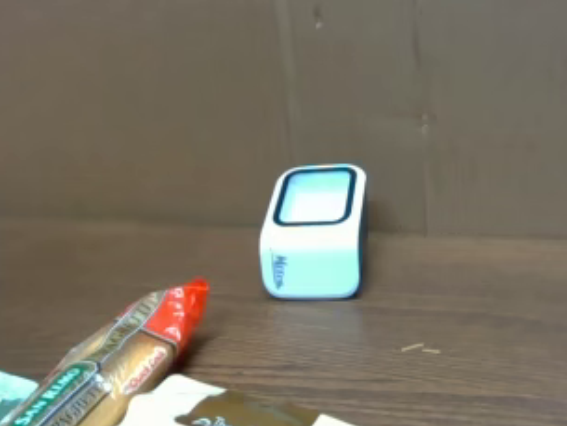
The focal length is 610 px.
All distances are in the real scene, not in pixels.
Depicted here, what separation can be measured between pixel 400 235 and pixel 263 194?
0.572 ft

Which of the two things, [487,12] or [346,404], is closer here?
[346,404]

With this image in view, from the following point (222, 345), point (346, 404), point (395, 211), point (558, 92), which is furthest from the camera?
point (395, 211)

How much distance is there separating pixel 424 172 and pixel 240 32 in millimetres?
246

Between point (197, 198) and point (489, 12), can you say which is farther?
point (197, 198)

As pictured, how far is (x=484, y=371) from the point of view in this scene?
406 mm

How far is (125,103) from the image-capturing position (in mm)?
773

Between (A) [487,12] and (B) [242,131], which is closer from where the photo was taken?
(A) [487,12]

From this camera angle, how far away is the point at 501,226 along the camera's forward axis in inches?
23.95

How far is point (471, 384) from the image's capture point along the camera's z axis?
1.296ft

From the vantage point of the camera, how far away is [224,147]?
727 mm

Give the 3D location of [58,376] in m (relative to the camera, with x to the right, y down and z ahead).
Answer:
(-0.146, 0.107, 0.387)

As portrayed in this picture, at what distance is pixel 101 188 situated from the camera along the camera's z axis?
2.789 feet

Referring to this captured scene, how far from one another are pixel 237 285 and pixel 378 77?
250 mm

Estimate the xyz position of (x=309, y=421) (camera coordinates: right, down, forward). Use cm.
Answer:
(1.6, 13.0, 36.7)

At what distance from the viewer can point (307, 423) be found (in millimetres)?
364

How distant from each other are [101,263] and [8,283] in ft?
0.340

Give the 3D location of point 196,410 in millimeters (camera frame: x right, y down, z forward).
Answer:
(-53, 121, 362)

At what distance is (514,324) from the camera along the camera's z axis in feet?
1.494

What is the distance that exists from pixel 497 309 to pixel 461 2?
10.86 inches

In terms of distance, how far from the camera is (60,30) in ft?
2.566

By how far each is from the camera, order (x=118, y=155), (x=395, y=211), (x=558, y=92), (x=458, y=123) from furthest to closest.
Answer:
(x=118, y=155)
(x=395, y=211)
(x=458, y=123)
(x=558, y=92)

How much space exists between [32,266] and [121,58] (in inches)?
10.69
